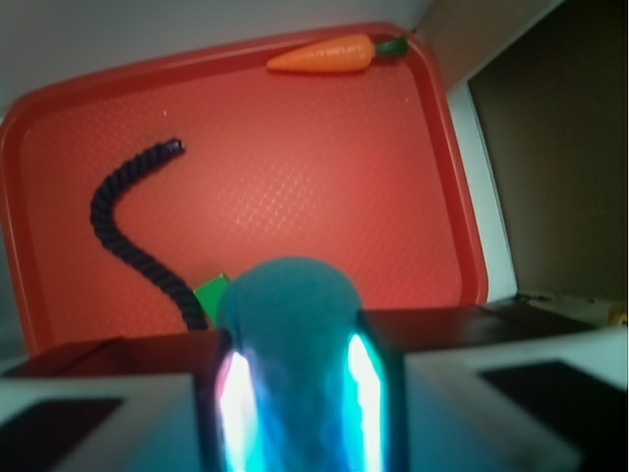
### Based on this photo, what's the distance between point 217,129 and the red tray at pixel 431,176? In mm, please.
Roughly 201 millimetres

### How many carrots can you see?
One carrot

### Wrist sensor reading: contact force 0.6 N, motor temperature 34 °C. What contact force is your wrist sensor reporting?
My wrist sensor is reporting a contact force of 0.6 N.

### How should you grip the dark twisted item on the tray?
Pinch it gently around its middle

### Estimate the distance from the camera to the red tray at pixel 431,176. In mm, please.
Roughly 301 millimetres

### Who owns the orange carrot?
I can't tell from the photo who owns the carrot.

